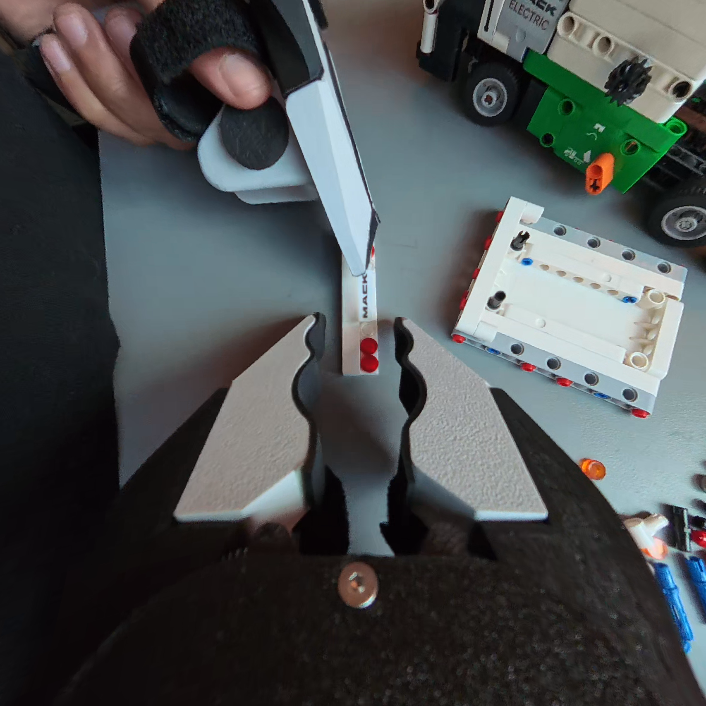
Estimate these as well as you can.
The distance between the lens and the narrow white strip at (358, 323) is 0.154 m.
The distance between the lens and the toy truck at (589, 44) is 0.124 m.
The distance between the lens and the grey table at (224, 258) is 0.171 m.
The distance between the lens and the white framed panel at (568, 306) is 0.153 m.
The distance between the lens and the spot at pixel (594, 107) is 0.137 m.
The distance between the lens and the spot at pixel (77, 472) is 0.135 m.
